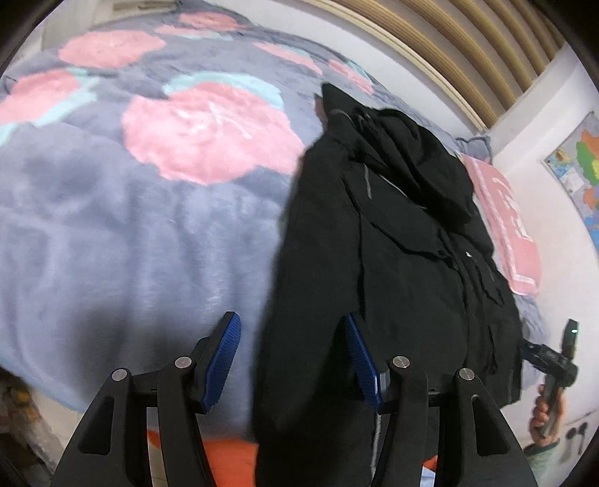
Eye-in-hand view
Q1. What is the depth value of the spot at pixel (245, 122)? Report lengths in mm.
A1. Approximately 230 mm.

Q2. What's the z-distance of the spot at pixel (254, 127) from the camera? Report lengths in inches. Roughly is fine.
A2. Approximately 9 in.

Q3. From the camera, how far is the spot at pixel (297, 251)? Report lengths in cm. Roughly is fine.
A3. Approximately 15 cm.

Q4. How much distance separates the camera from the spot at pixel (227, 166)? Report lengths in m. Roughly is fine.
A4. Approximately 0.18 m.

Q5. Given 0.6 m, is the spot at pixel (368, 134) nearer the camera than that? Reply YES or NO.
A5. YES.

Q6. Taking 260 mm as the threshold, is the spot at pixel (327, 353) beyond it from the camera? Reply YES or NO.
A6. NO.

